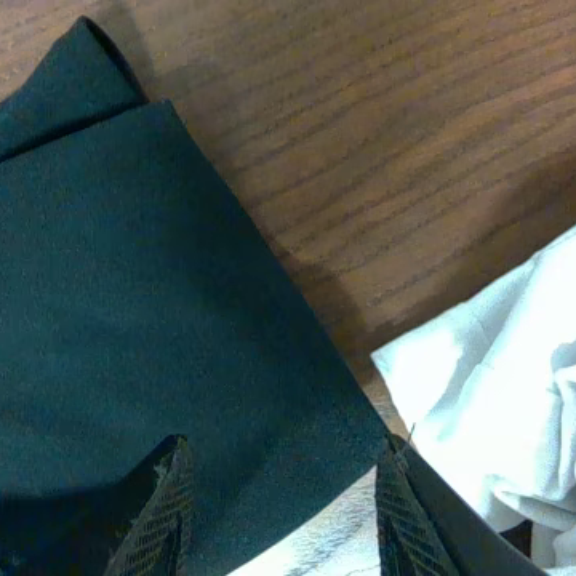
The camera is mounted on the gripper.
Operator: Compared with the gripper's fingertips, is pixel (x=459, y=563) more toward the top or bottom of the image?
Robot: Bottom
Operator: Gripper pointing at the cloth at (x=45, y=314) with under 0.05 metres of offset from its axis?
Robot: No
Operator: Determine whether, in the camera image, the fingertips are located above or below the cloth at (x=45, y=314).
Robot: Below
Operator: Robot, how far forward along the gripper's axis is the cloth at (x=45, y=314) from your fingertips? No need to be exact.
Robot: About 0.07 metres
